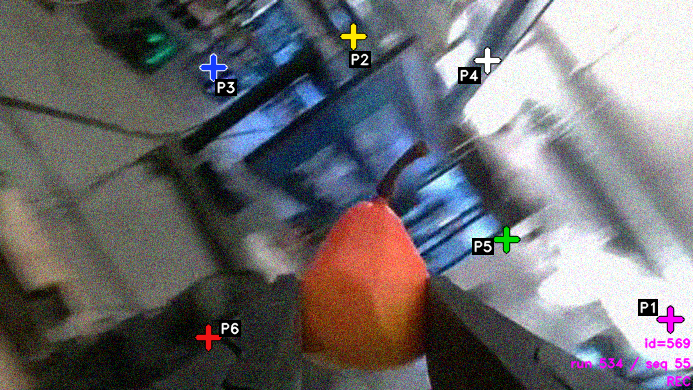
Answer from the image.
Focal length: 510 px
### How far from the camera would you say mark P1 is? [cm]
396 centimetres.

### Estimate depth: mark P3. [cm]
513 centimetres.

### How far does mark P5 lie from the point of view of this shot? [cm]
444 centimetres.

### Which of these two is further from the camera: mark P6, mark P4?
Mark P4.

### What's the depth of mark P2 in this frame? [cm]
487 centimetres.

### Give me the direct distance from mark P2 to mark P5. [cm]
235 centimetres.

